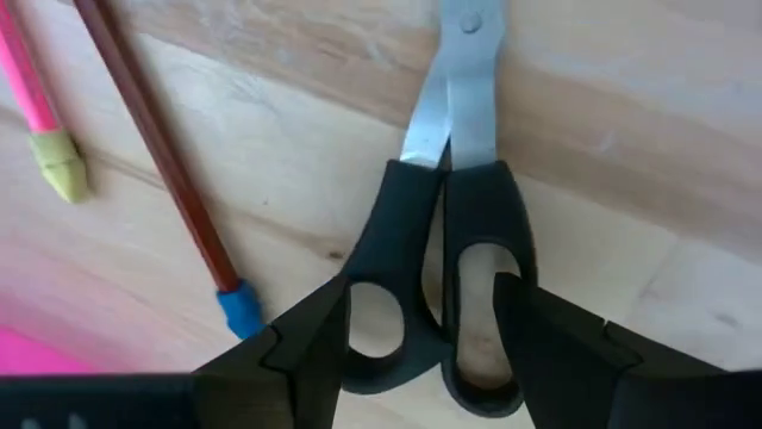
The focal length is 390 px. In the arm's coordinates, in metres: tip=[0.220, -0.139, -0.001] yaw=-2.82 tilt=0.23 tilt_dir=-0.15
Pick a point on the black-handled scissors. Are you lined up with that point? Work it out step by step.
Black-handled scissors: at (447, 238)
Where the gripper would land: (419, 285)
Offset right in the image: about 0.007 m
Offset up in the image: about 0.015 m
Image right, in the arm's axes = (cos(yaw), sin(yaw)) = (cos(-2.82), sin(-2.82)) = (-0.949, -0.316)
Image up, in the arm's axes = (-sin(yaw), cos(yaw)) = (0.316, -0.949)
Move = offset right * image right + offset up * image up = 0.007 * (-0.949, -0.316) + 0.015 * (0.316, -0.949) = (-0.002, -0.016) m
Goal = tip + move = (0.220, -0.139) + (-0.002, -0.016) = (0.218, -0.155) m
Length of the move = sqrt((-0.002)^2 + (-0.016)^2) = 0.016 m
Lined up (within 0.02 m)? 0.016 < 0.02, so yes
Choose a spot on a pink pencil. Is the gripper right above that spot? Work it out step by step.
Pink pencil: at (35, 107)
Where the gripper would land: (419, 285)
Offset right in the image: about -0.131 m
Offset up in the image: about 0.051 m
Image right, in the arm's axes = (cos(yaw), sin(yaw)) = (cos(-2.82), sin(-2.82)) = (-0.949, -0.316)
Image up, in the arm's axes = (-sin(yaw), cos(yaw)) = (0.316, -0.949)
Move = offset right * image right + offset up * image up = -0.131 * (-0.949, -0.316) + 0.051 * (0.316, -0.949) = (0.140, -0.007) m
Goal = tip + move = (0.220, -0.139) + (0.140, -0.007) = (0.360, -0.146) m
Length of the move = sqrt(0.140^2 + (-0.007)^2) = 0.140 m
Lined up (within 0.02 m)? 0.140 >= 0.02, so no
